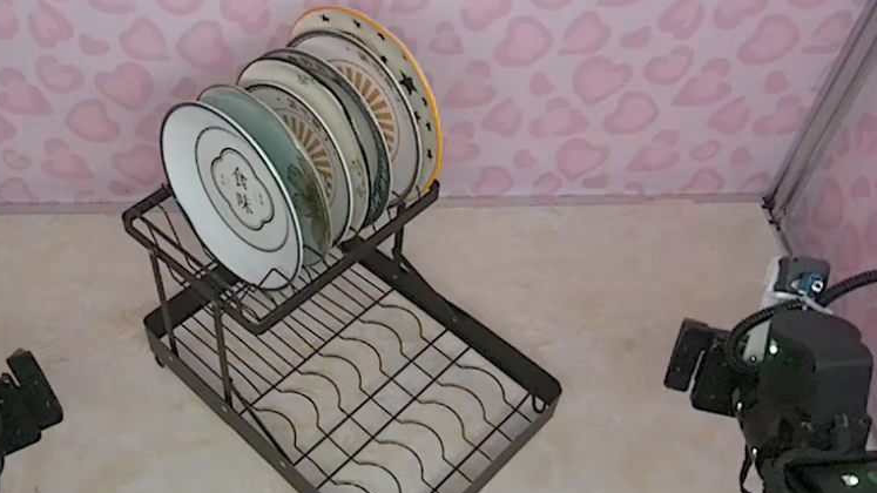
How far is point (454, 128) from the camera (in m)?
1.18
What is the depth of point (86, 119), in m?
1.15
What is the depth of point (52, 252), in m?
1.20
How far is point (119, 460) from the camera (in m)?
0.98
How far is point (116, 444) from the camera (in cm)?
99.3
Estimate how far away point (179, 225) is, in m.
0.90
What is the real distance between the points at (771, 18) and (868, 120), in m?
0.19
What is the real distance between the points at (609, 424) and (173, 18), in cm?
69.9
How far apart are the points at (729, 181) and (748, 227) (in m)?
0.08
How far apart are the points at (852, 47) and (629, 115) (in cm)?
26.2
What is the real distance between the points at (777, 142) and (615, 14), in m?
0.33
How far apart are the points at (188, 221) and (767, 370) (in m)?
0.55
